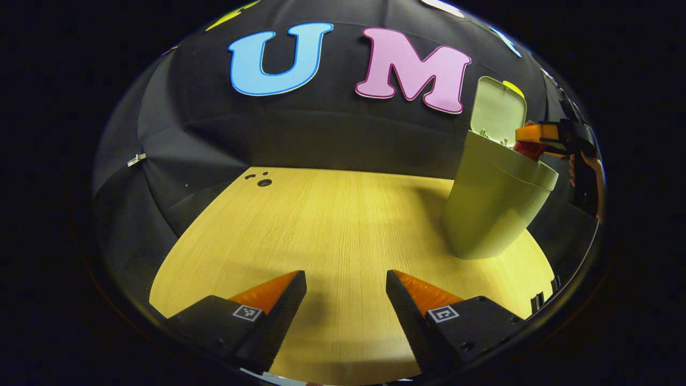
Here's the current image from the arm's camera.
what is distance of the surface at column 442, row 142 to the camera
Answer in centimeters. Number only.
48.2

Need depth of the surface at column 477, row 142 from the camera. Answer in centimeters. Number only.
24.4

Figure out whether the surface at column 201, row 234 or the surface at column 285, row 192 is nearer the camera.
surface at column 201, row 234

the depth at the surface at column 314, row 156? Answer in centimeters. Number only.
59.0

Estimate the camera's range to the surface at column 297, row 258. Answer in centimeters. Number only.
31.6

